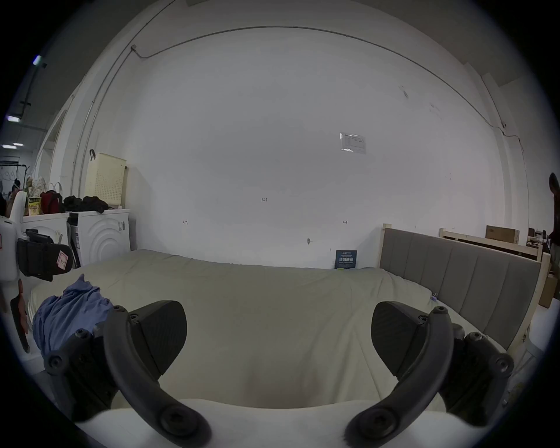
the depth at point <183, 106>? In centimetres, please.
116cm or so.

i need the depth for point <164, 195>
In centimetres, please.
It's about 121cm away.

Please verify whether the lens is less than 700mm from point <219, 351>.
yes

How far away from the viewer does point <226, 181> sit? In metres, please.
Close to 1.20m.

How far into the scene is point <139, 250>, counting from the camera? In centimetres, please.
108cm from the camera.

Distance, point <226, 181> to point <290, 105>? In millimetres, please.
834mm or so.

